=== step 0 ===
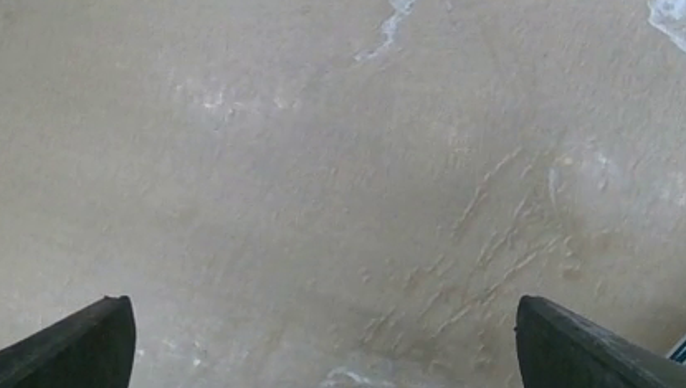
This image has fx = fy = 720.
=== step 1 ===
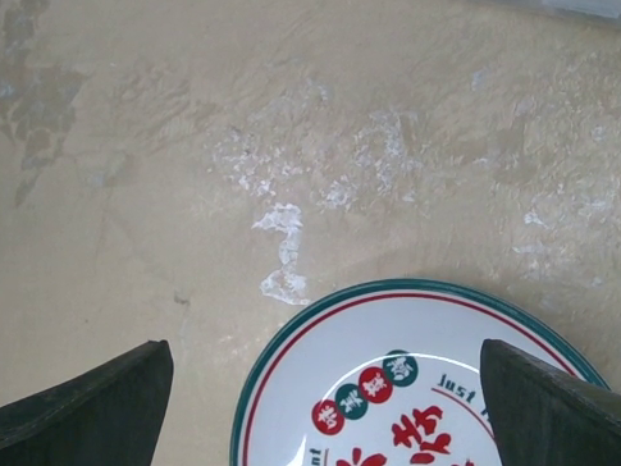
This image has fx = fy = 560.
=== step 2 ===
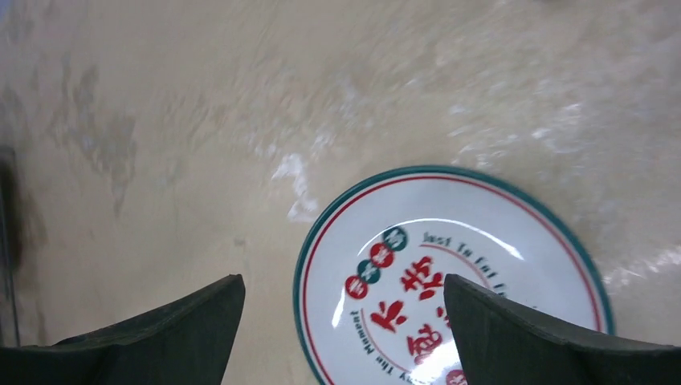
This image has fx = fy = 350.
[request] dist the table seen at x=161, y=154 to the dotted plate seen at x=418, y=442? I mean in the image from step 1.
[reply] about 239 millimeters
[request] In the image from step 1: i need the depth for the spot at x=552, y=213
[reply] about 259 millimeters
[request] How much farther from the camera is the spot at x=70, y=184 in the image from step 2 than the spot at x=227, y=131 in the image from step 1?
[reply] 78 millimeters
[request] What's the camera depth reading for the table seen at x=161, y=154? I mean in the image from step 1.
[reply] about 373 millimeters
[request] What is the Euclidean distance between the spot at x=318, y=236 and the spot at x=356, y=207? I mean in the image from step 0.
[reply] about 14 millimeters
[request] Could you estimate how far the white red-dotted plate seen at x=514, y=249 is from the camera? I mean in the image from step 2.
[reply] about 211 millimeters
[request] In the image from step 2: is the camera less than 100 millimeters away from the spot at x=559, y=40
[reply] no
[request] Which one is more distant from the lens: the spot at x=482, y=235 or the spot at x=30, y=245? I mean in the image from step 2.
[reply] the spot at x=30, y=245
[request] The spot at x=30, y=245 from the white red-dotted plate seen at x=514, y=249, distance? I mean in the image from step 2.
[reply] about 599 millimeters
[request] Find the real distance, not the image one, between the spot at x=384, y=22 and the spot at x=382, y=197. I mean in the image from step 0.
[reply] about 50 millimeters
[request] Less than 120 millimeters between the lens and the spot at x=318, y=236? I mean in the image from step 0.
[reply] no
